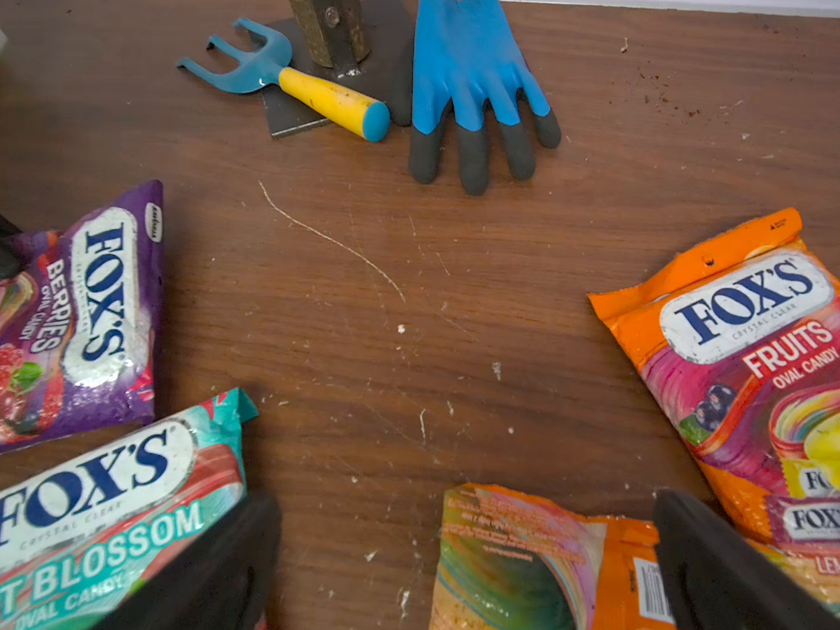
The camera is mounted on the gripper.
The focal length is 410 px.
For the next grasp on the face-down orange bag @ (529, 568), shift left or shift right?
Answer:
right
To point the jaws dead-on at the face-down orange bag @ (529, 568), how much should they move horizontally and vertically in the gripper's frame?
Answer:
right: 3.1 cm; down: 7.7 cm
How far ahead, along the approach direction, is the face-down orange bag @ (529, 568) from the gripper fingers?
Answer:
approx. 3.5 cm
